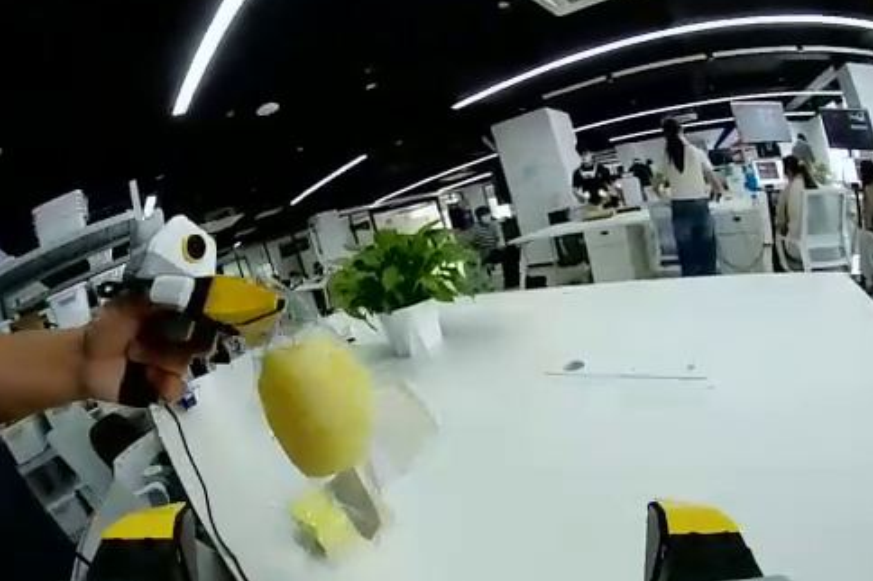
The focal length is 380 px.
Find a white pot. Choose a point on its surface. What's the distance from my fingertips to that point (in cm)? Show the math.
Where the fingertips would meet: at (452, 498), depth ≈ 12.8 cm
White pot: at (413, 331), depth ≈ 94.4 cm
Ahead = object depth - fingertip depth = 94.4 - 12.8 = 81.6 cm
Right of the fingertips ≈ -2.9 cm
Down from the fingertips ≈ -8.6 cm
Total distance = √(ahead² + right² + down²) = √(81.6² + (-2.9)² + (-8.6)²) = 82.1 cm
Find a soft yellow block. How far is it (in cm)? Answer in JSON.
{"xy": [318, 405], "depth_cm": 18.4}
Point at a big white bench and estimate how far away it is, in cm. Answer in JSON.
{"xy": [707, 441], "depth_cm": 33.6}
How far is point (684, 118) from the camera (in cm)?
456.7
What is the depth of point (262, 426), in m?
0.809
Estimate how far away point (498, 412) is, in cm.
57.9
